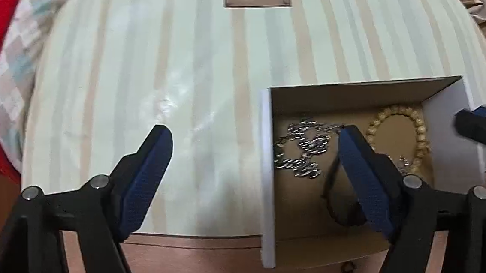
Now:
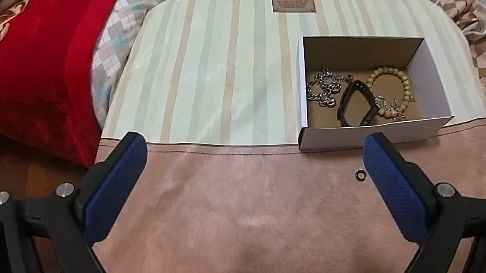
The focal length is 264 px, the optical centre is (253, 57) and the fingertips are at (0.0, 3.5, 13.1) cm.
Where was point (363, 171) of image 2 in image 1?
[351, 261]
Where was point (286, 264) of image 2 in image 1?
out of view
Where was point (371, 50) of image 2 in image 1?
[376, 93]
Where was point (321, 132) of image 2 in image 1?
[298, 253]
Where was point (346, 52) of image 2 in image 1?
[341, 95]
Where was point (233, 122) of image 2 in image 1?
[168, 204]
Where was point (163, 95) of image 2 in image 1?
[75, 149]
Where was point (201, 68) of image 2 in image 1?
[119, 106]
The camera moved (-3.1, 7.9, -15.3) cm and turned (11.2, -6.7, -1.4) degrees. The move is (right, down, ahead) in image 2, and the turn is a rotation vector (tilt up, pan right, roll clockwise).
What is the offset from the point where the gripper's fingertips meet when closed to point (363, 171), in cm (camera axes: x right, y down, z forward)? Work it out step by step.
Same point in image 1: (351, 261)
Lens distortion: too large to triangulate
Estimated depth ≈ 27.2 cm
Right of the camera ≈ 13.1 cm
Down from the camera ≈ 13.5 cm
From the fingertips = (right, down, depth) − fingertips = (13.1, 13.5, 27.2) − (0.0, 3.5, 13.1) = (13.1, 10.0, 14.1) cm
Would the fingertips close on that exact spot? no
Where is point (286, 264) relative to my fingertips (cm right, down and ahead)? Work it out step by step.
Same point in image 1: out of view, so can't triangulate
Estimated depth ≈ 21.7 cm
Right of the camera ≈ 3.6 cm
Down from the camera ≈ 22.3 cm
From the fingertips = (right, down, depth) − fingertips = (3.6, 22.3, 21.7) − (0.0, 3.5, 13.1) = (3.6, 18.8, 8.6) cm
Would the fingertips close on that exact spot? no
